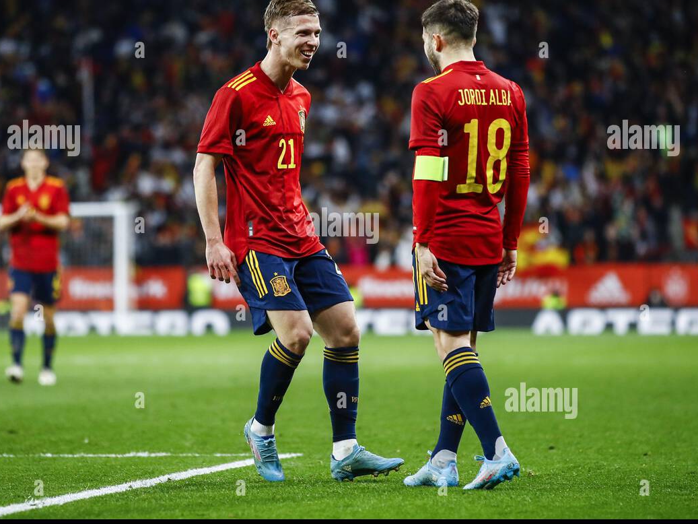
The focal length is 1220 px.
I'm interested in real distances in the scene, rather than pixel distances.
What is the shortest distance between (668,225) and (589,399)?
12501 mm

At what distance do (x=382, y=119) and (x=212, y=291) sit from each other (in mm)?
6096

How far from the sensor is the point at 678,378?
40.3ft

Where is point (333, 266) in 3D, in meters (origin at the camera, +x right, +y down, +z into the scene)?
(-0.08, 0.02, 6.31)

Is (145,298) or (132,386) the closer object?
(132,386)

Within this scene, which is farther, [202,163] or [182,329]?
[182,329]

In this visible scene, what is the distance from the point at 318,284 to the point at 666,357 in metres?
9.62

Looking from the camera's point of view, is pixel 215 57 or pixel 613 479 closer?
pixel 613 479

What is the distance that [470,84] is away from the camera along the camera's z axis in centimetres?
577

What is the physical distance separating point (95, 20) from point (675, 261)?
1467 cm

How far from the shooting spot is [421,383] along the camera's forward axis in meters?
12.0

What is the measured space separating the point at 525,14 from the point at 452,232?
21531mm

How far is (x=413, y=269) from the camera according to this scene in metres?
5.86

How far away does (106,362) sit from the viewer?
1497cm

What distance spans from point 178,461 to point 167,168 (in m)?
19.0

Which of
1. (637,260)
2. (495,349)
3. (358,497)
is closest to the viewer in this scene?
(358,497)

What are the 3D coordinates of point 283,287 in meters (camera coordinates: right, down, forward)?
(-0.32, 0.13, 6.01)

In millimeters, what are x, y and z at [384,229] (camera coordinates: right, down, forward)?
(668, -611, 22877)

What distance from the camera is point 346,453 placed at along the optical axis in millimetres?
6133

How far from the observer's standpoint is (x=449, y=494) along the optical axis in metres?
5.57

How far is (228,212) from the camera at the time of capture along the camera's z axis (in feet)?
20.2

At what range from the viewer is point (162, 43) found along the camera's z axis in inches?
1087

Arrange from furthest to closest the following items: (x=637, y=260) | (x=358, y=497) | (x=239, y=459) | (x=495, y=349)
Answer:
(x=637, y=260), (x=495, y=349), (x=239, y=459), (x=358, y=497)
